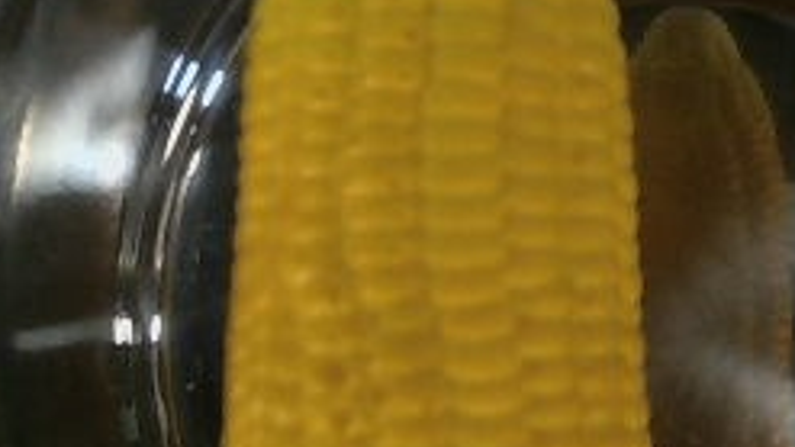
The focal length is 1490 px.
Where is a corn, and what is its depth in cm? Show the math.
Position in the image: (436, 390)
Opposite edges: (236, 289), (638, 289)
Apparent span = 638 - 236 = 402 px
Physical span ≈ 4.0 cm
Distance = focal length * physical span / apparent span = 1490 * 4.0 / 402 = 14.8 cm
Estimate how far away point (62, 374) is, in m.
0.26
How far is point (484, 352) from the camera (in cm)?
14.0
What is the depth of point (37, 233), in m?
0.25
